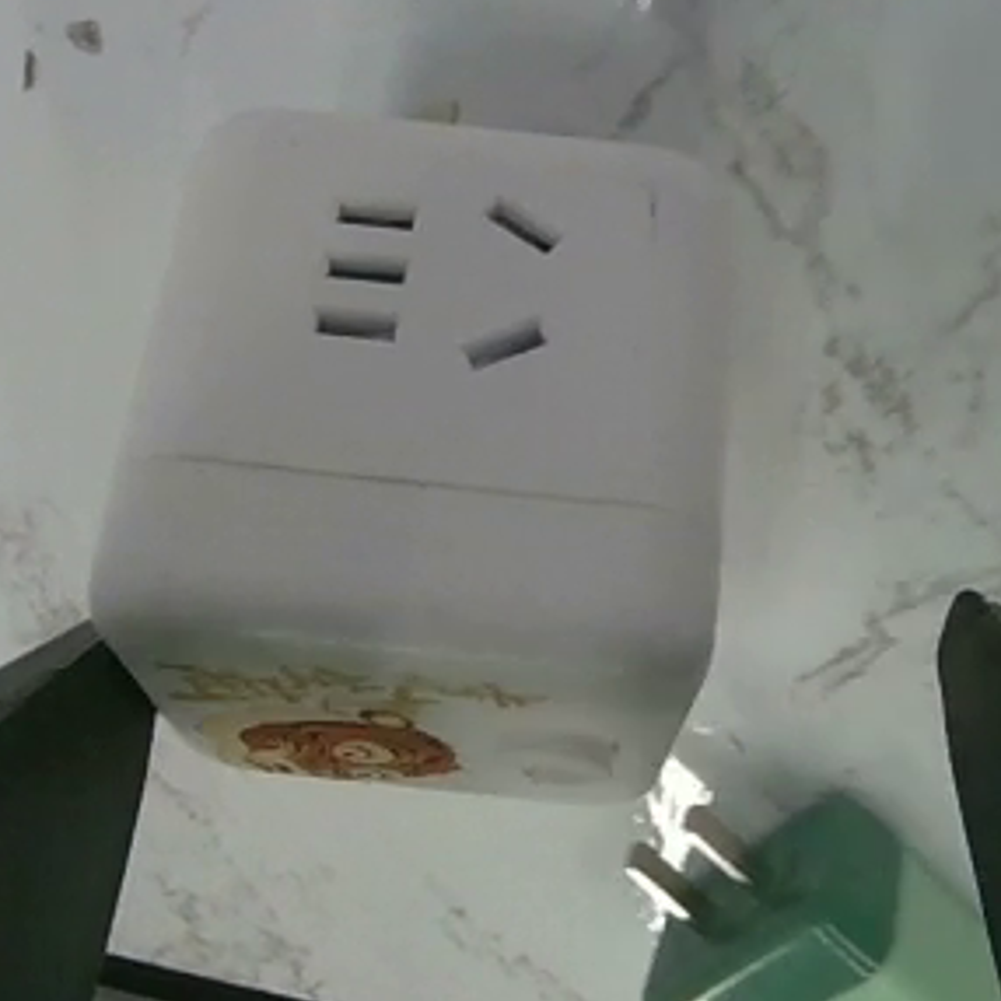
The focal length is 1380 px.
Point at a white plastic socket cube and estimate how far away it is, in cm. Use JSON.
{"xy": [411, 530], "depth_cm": 11.9}
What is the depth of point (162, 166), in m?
0.195
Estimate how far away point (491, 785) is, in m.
0.152
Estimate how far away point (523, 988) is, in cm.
24.9
